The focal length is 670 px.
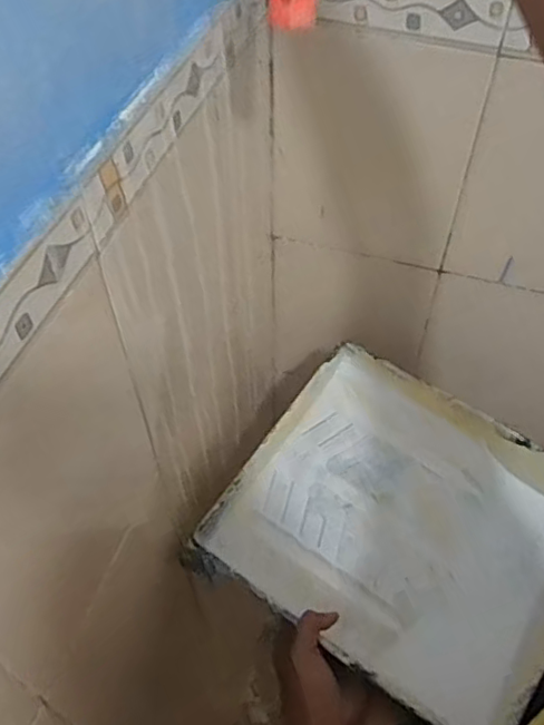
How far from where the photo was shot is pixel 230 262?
0.661 m

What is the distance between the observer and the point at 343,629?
0.646 meters

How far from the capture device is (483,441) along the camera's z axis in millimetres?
731

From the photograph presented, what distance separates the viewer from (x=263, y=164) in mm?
685

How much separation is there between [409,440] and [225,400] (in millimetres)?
210

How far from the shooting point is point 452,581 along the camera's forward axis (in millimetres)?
676

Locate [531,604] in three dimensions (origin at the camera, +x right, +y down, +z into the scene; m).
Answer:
(0.262, 0.244, 0.662)

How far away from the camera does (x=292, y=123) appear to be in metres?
0.661

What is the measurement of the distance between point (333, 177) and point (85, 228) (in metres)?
0.388

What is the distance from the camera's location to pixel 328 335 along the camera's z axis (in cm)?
87.3

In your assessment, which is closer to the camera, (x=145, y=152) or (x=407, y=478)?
(x=145, y=152)

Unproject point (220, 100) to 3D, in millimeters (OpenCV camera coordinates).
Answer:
(-41, -207, 535)

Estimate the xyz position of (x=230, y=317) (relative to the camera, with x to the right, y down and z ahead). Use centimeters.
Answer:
(-4.3, -4.6, 70.1)

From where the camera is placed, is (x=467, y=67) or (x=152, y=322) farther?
(x=467, y=67)

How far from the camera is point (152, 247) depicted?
0.470 metres

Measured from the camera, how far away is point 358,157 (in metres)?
0.677

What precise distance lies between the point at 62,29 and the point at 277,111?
1.159 ft

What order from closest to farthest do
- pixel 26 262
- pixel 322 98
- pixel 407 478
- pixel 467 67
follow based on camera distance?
pixel 26 262, pixel 467 67, pixel 322 98, pixel 407 478

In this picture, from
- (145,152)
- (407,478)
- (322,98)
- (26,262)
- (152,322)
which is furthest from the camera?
(407,478)

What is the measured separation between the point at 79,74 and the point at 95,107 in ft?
0.079

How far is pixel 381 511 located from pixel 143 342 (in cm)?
34.9

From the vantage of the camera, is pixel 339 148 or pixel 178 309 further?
pixel 339 148

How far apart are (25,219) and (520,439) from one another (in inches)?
21.84
